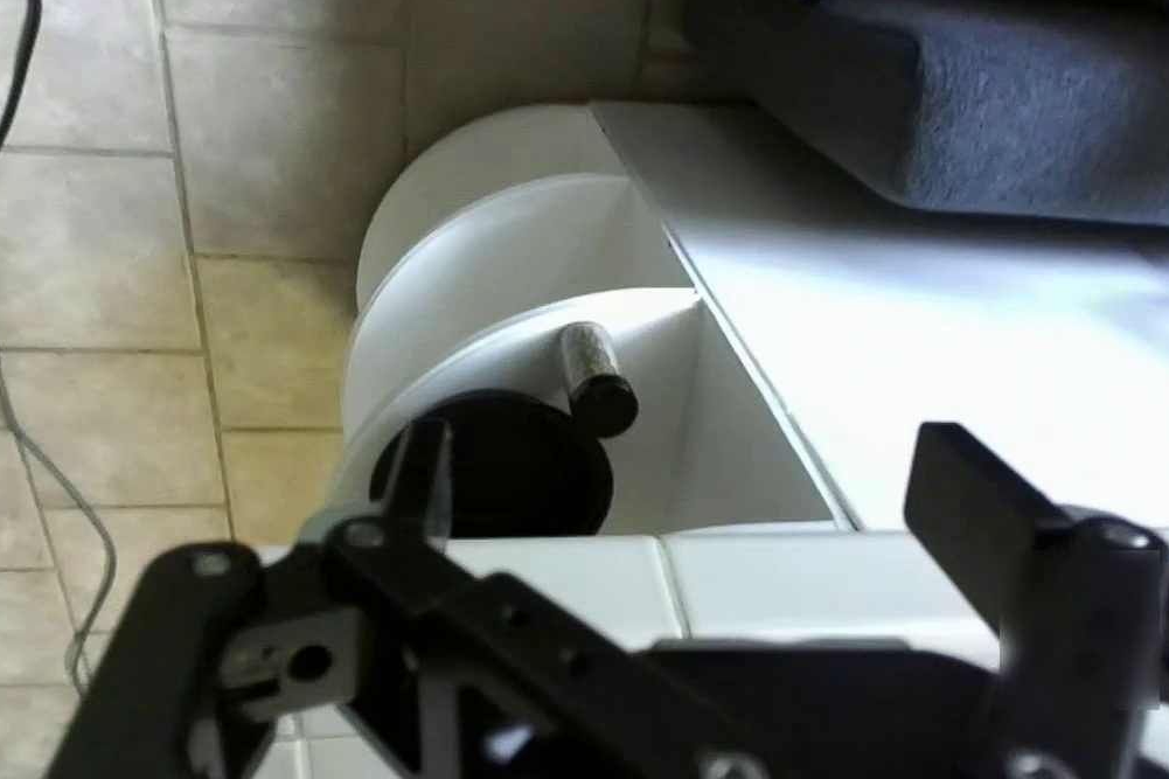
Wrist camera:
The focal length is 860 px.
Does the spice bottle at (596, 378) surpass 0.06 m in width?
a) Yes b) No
b)
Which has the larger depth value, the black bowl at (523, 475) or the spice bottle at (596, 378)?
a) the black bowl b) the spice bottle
a)
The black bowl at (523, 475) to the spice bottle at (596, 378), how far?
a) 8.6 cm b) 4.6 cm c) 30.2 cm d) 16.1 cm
d)
